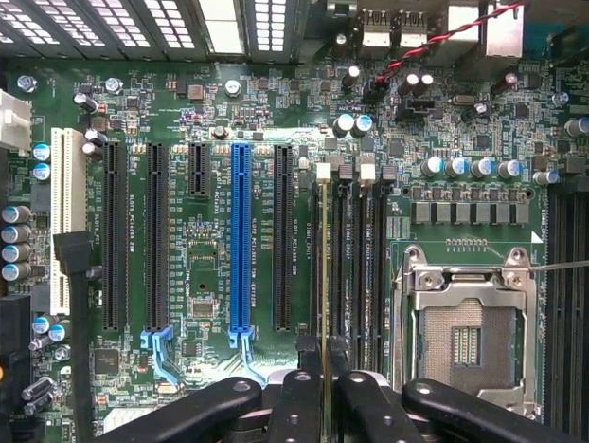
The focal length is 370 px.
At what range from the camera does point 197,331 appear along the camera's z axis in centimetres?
18.6

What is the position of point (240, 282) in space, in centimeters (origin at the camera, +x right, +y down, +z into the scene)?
(-2.6, 2.9, 17.9)

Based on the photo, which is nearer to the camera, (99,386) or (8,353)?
(8,353)

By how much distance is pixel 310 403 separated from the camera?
9.0cm

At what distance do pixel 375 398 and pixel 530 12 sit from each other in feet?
0.61

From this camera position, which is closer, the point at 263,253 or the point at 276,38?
the point at 276,38

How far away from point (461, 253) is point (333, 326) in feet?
0.25

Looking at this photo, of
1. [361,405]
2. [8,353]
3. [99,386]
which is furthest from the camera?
[99,386]

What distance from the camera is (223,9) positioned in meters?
0.14

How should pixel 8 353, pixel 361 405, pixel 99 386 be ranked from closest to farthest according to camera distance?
pixel 361 405 → pixel 8 353 → pixel 99 386

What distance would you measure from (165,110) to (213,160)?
1.36 inches

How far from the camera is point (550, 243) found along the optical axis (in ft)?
0.64

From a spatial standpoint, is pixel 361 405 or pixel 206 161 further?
pixel 206 161

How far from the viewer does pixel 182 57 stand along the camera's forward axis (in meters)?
0.18

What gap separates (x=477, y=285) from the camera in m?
0.19

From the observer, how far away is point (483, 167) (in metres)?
0.19

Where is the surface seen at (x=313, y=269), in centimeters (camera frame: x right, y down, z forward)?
(1.0, 2.4, 18.9)

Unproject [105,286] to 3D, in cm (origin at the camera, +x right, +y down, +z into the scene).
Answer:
(-9.1, 3.1, 17.7)

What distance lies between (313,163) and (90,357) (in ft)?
0.49

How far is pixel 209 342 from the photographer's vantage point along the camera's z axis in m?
0.19

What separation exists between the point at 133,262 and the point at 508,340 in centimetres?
19.6

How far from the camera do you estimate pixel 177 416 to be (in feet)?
0.27

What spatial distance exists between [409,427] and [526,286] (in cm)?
15.0
